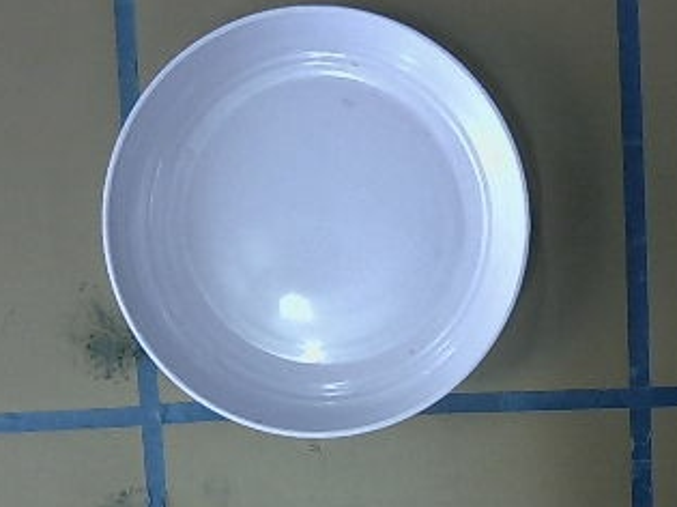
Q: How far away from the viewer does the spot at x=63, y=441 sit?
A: 50.9 centimeters.
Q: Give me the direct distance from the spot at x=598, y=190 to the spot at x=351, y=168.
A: 11.8 centimeters.
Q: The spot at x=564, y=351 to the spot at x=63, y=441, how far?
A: 25.4 centimeters.
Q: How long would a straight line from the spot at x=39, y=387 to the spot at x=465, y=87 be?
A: 25.8 centimeters.
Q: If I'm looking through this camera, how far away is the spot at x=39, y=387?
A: 50.9 centimeters.
